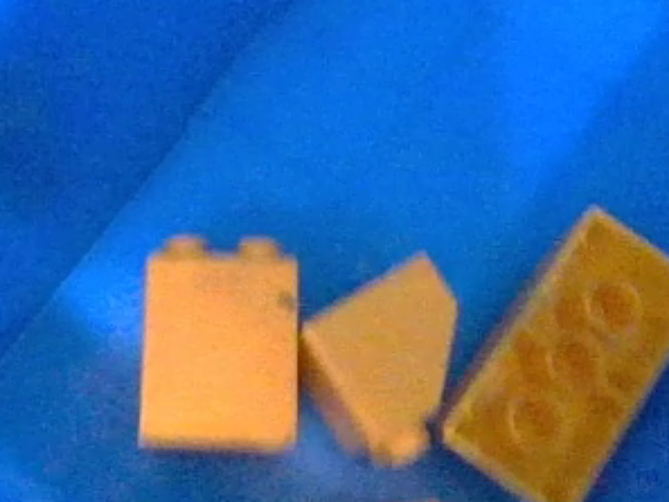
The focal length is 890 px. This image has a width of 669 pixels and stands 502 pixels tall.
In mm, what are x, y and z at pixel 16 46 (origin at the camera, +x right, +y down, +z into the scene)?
(-45, -29, 122)

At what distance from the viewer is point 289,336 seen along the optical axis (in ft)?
0.596

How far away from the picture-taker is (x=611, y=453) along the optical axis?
0.666 feet

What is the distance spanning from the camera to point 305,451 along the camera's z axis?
8.17 inches

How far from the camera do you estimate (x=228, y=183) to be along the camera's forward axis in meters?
0.221

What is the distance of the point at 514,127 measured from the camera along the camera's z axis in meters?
0.237

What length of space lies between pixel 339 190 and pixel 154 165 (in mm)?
47

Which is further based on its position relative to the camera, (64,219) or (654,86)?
(654,86)

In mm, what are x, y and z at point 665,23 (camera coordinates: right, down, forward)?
(87, -61, 251)

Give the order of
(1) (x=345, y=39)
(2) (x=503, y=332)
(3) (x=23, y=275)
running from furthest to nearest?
(1) (x=345, y=39) → (2) (x=503, y=332) → (3) (x=23, y=275)

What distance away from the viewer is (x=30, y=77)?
0.432 ft

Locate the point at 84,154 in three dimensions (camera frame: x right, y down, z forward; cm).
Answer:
(-5.0, -1.9, 17.1)

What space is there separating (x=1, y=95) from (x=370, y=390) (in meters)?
0.095

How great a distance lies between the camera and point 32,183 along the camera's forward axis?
6.16 inches

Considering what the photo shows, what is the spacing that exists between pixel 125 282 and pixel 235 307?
0.139 ft

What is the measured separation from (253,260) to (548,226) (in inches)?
3.35

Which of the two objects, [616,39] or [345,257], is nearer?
[345,257]

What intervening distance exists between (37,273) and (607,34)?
16.2 centimetres

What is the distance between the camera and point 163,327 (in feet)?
0.584

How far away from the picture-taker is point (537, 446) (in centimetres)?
19.3

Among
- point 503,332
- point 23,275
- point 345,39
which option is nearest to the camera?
point 23,275

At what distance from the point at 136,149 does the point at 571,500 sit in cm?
12.1
